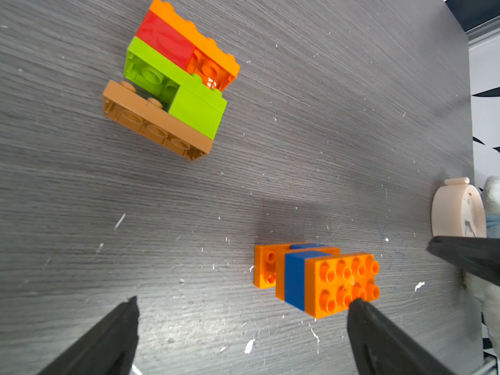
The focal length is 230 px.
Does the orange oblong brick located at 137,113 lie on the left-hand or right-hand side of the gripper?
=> left
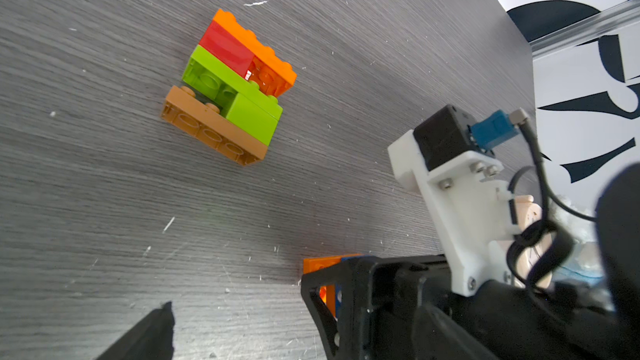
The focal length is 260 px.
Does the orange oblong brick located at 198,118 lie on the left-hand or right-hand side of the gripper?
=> left
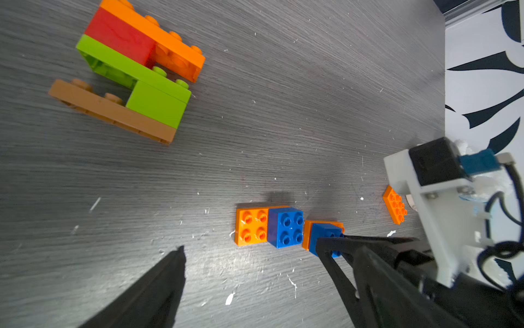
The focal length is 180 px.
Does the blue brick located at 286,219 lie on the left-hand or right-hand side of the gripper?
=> right
